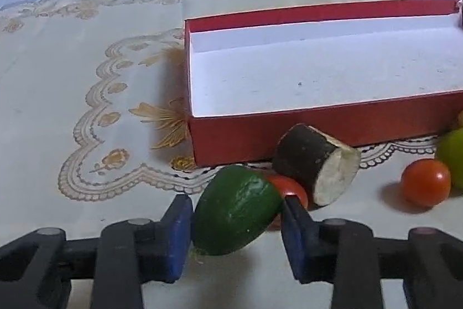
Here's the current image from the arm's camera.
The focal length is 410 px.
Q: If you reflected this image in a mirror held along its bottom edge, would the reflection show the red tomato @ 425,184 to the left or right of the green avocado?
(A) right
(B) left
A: (A)
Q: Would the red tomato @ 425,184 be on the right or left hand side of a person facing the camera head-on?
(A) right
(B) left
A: (B)
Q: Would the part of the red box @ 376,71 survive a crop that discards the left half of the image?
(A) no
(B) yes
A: (B)
